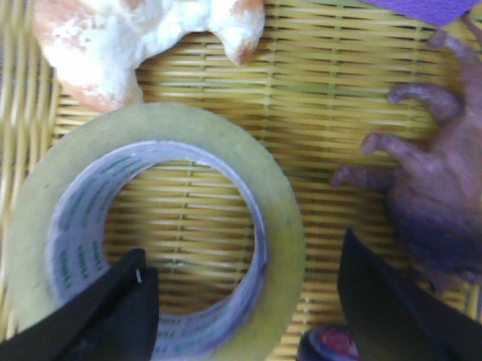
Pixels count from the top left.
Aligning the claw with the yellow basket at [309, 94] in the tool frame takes 3.2 cm right and 4.1 cm up.
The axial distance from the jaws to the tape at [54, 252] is 2.1 cm.
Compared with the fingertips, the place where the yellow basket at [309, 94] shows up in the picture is higher.
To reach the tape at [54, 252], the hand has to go left.
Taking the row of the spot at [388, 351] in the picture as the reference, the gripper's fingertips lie above it.
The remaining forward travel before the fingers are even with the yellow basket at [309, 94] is 9.3 cm.
